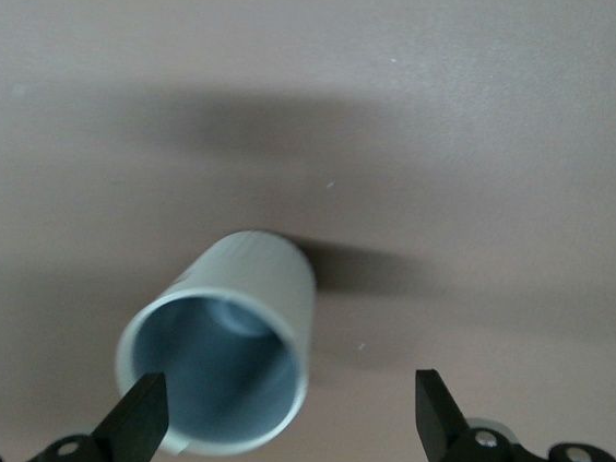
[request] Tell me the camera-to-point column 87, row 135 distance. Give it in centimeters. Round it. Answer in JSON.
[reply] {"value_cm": 27}
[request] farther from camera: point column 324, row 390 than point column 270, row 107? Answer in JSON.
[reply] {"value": true}
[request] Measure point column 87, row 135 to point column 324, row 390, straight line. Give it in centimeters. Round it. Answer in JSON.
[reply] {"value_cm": 23}
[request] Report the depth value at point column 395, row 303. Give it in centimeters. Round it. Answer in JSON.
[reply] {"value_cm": 28}
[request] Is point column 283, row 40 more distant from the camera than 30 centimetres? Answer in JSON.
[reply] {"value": false}
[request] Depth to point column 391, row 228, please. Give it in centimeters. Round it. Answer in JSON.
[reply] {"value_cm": 26}
